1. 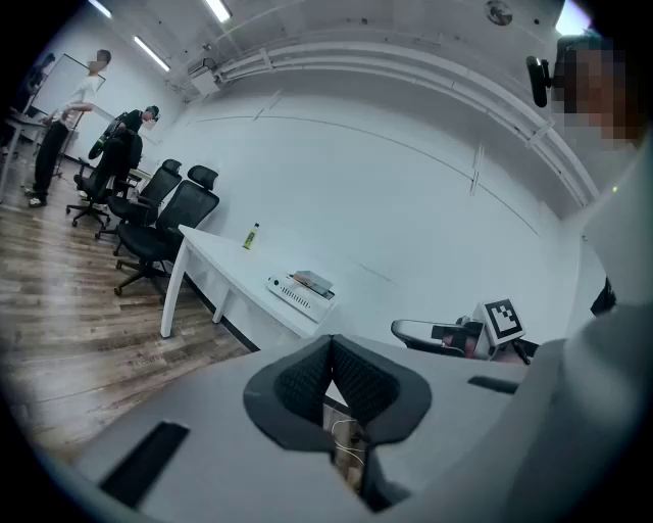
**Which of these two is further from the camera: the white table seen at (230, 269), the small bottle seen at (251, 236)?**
The small bottle

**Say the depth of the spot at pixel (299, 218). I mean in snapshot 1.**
121.3 cm

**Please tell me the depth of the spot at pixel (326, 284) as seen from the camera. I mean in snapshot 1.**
84.5 cm

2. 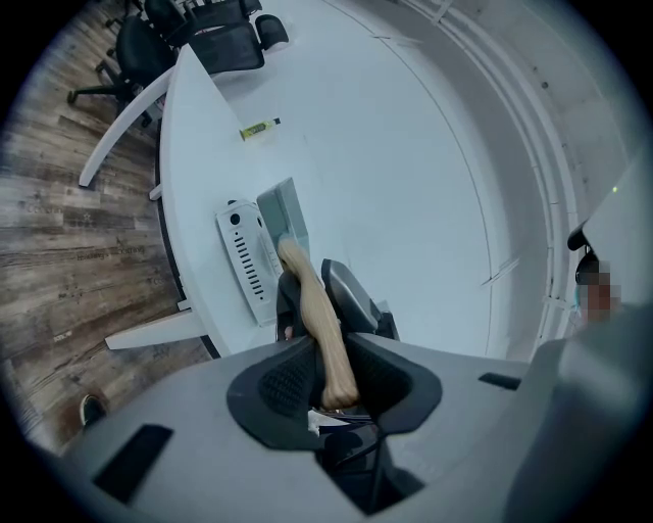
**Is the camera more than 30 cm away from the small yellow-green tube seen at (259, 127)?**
Yes

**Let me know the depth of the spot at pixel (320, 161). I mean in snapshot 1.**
123.9 cm

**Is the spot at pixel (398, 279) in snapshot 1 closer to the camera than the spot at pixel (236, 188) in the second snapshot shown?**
No

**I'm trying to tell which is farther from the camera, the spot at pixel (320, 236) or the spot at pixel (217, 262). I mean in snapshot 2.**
The spot at pixel (320, 236)

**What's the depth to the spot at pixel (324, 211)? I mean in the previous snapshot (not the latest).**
117.4 cm

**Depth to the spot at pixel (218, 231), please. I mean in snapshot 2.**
29.3 cm

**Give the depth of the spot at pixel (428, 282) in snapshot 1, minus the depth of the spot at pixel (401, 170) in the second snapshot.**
14.4 cm

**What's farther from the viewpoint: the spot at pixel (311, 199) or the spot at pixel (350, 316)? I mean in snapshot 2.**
The spot at pixel (311, 199)

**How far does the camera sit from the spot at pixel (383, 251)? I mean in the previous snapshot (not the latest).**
103.6 cm

